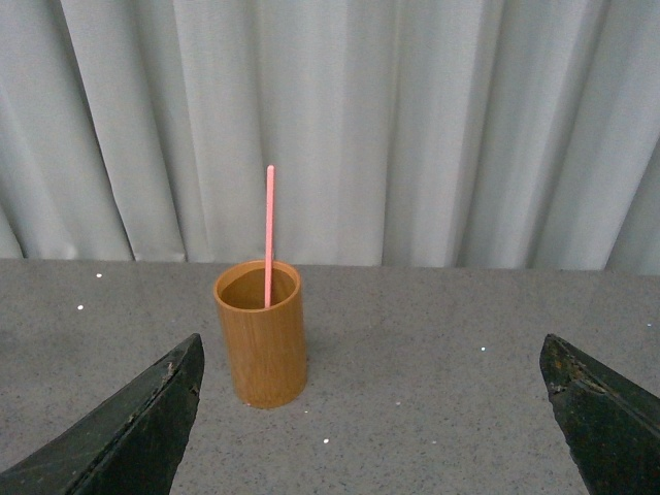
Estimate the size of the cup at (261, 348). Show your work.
Physical size: about 15.0 cm
Opposite edges: (255, 260), (266, 407)
Size in pixels = sqrt((266 - 255)^2 + (407 - 260)^2) = 147 px
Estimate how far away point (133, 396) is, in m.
0.076
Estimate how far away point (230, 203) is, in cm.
59.2
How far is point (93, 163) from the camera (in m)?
0.576
